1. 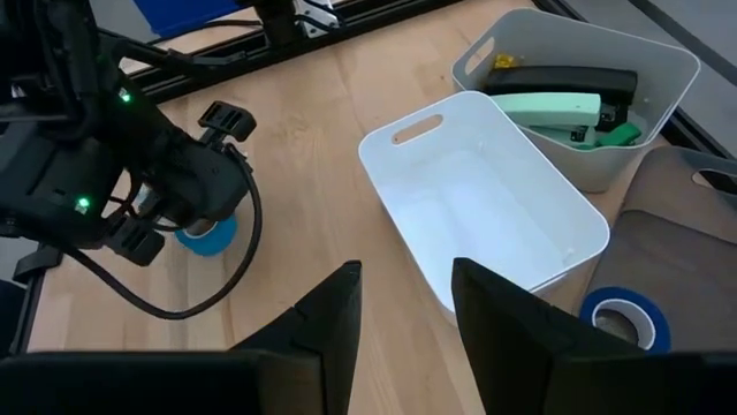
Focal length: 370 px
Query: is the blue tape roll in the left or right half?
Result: Left
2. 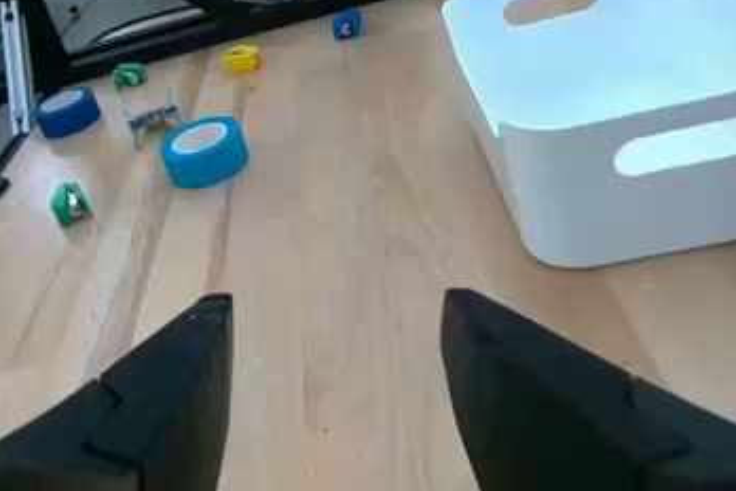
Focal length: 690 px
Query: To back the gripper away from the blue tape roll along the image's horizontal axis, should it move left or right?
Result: Right
